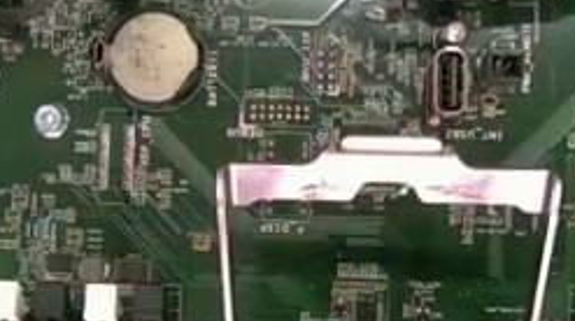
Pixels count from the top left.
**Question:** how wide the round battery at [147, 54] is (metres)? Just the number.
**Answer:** 0.023

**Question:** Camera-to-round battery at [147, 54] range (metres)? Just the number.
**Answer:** 0.203

